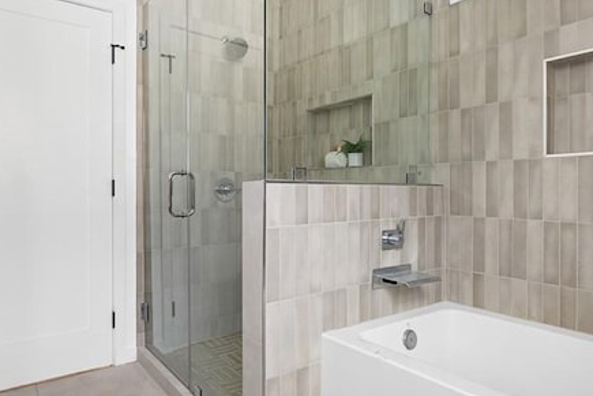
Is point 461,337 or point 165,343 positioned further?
point 165,343

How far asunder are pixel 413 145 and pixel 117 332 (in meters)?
2.14

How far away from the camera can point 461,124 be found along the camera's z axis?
2183 millimetres

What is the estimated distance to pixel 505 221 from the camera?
1997 mm

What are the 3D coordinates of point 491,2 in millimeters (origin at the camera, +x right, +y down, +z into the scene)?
(926, -926, 2048)

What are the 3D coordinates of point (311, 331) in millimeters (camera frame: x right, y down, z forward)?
(61, 506, 1689)

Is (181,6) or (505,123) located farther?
(181,6)

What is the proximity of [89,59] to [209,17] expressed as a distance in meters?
1.07

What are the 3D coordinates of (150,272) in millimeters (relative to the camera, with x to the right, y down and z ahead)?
(-922, 476, 2919)

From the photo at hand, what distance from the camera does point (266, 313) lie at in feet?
5.21

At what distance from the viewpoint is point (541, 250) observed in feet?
6.12

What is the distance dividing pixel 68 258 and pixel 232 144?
144cm

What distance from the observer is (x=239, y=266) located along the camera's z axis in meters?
1.83

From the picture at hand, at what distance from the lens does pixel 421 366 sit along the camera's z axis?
137cm

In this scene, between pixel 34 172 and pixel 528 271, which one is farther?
pixel 34 172

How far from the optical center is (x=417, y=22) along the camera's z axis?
2263 mm

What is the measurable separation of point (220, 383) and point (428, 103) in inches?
68.3

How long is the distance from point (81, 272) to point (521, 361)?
96.0 inches

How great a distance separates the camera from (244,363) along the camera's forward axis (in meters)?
1.71

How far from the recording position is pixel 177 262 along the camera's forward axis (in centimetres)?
255

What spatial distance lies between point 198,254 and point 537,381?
5.40 feet

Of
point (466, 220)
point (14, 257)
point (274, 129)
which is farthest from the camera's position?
point (14, 257)

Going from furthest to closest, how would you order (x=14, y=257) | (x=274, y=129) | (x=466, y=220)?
(x=14, y=257) → (x=466, y=220) → (x=274, y=129)
